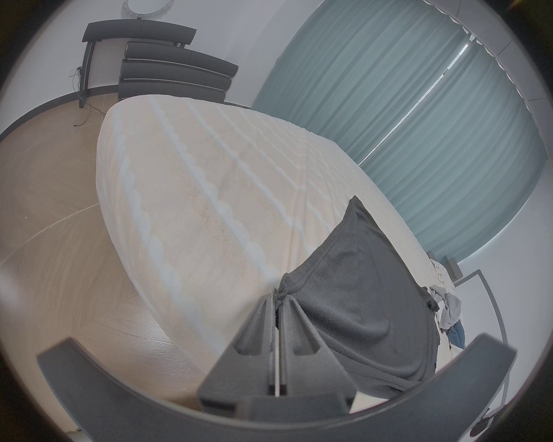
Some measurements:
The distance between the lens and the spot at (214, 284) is 11.2 cm.
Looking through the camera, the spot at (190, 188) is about 14.8 cm away.
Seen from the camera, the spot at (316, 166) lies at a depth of 42.4 cm.
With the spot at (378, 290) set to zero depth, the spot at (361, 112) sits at 96.3 cm.
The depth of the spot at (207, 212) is 14.3 cm.
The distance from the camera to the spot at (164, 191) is 13.0 cm.
